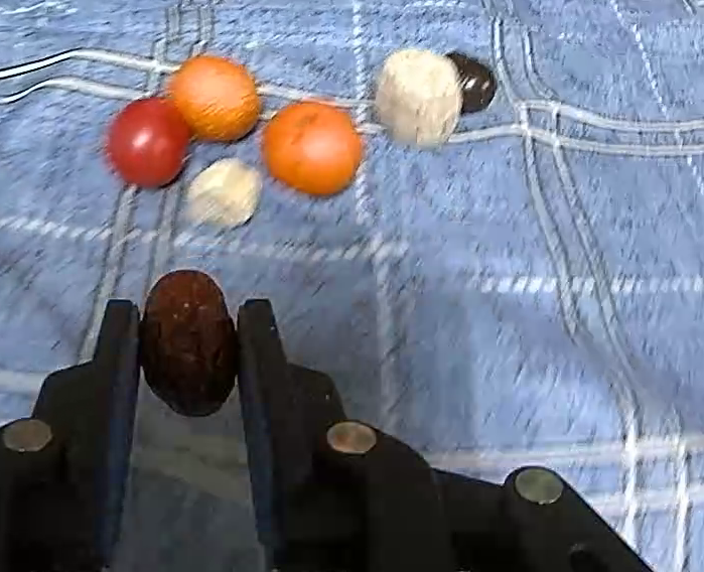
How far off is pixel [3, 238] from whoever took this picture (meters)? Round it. approximately 0.19 meters
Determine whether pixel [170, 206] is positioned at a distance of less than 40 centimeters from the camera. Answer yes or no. yes
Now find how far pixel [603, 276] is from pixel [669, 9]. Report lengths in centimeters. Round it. approximately 21 centimeters
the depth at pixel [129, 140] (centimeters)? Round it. approximately 20 centimeters
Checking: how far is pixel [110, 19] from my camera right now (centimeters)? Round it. approximately 26 centimeters
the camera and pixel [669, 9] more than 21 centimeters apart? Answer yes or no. yes
